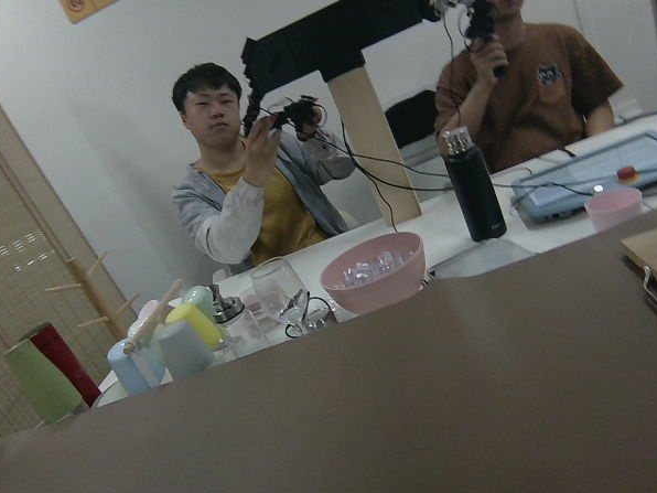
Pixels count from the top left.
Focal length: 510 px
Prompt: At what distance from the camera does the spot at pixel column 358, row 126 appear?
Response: It's 1230 mm away.

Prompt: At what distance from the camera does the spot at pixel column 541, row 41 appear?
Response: It's 1506 mm away.

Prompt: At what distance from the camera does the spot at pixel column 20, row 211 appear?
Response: It's 1860 mm away.

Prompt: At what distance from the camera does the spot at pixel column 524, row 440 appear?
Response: It's 421 mm away.

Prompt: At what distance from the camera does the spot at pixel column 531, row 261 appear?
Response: It's 663 mm away.

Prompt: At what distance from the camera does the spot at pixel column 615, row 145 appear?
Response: It's 1088 mm away.

